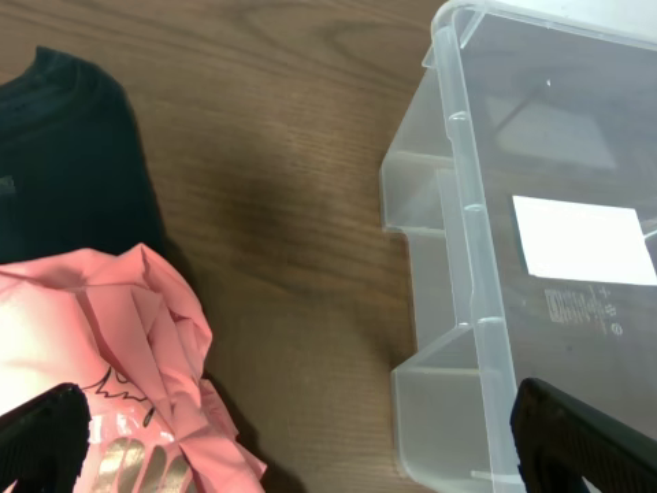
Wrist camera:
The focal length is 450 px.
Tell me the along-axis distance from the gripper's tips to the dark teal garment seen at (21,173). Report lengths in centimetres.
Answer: 18.6 cm
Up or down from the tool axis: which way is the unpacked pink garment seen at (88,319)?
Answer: down
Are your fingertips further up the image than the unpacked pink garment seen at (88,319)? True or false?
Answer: false
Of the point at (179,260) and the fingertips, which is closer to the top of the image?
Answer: the point at (179,260)
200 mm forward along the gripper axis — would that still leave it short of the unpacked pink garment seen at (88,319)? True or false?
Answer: false
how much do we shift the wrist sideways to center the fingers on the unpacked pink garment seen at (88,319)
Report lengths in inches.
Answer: 3.8 in to the left
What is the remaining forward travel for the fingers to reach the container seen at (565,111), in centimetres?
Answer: 25.6 cm
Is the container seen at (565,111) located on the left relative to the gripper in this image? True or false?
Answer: false
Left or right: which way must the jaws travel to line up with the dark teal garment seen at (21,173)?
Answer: left
